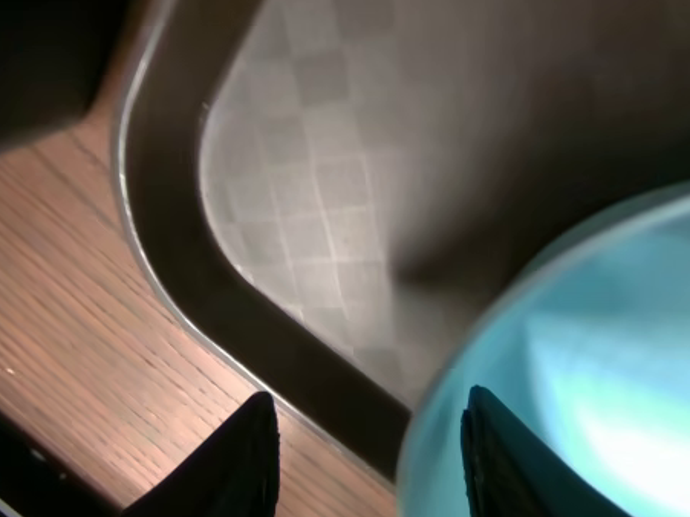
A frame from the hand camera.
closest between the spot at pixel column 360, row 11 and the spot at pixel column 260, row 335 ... the spot at pixel column 360, row 11
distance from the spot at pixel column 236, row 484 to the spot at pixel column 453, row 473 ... 0.044 m
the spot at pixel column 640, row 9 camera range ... 0.089 m
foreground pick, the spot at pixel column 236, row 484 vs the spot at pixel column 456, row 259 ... the spot at pixel column 236, row 484
